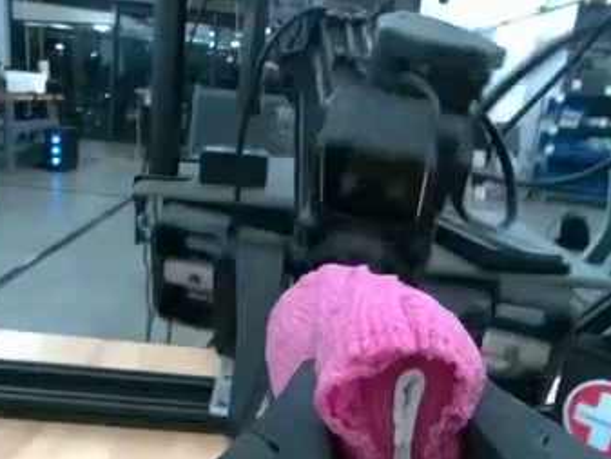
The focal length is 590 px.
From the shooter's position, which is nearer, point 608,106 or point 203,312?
point 203,312

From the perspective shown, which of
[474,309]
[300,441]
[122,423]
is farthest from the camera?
[122,423]

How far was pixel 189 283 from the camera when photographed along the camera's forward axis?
0.847ft

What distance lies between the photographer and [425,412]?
7.4 cm

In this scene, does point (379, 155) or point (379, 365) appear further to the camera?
point (379, 155)

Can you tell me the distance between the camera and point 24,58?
17.631ft

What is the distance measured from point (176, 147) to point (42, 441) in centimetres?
58.4

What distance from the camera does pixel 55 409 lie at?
0.50 meters

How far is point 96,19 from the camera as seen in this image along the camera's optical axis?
213.22 inches

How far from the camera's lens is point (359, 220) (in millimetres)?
241

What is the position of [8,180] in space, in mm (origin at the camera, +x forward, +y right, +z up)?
(5476, -2704, 439)

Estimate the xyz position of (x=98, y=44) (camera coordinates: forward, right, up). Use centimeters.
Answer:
(542.5, -183.7, 164.1)

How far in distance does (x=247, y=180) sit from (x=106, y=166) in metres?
5.12

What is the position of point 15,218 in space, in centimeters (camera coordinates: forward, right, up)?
(443.8, -214.8, 7.5)

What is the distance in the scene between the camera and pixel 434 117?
0.765 feet

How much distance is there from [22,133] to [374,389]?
19.577ft

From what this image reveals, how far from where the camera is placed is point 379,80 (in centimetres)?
25.0

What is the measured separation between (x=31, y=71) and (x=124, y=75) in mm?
790

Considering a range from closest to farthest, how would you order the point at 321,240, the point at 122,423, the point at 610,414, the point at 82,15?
the point at 321,240
the point at 610,414
the point at 122,423
the point at 82,15

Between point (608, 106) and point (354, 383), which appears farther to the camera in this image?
point (608, 106)

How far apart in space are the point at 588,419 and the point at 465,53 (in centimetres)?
34.1

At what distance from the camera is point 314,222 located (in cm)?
24.3

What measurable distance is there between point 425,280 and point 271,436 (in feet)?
0.54
